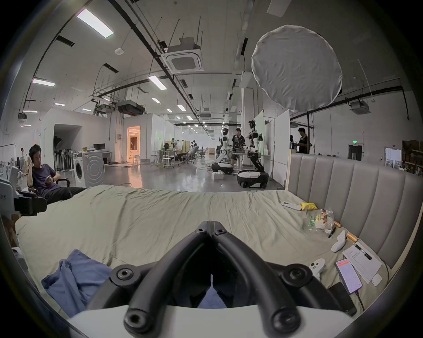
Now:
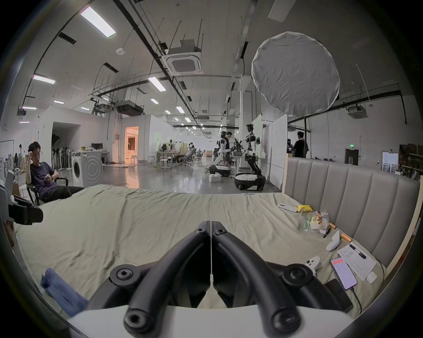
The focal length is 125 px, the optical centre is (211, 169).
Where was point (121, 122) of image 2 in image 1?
[122, 122]
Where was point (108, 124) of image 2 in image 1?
[110, 124]
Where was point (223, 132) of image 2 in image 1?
[225, 129]
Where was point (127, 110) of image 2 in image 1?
[128, 109]
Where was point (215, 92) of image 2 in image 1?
[216, 89]
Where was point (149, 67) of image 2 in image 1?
[149, 66]
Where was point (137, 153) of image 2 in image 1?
[140, 152]
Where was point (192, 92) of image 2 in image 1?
[193, 90]
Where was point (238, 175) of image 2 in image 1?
[241, 173]
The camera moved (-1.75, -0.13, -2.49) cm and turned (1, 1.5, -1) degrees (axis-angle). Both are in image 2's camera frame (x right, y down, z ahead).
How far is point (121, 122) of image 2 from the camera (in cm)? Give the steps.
Same point in image 1: (122, 122)
Lens distortion: too large to triangulate
Depth by eye ≈ 619.2 cm
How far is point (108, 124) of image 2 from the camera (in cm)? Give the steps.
Same point in image 1: (110, 124)
Lens distortion: too large to triangulate
Depth by eye ≈ 550.2 cm
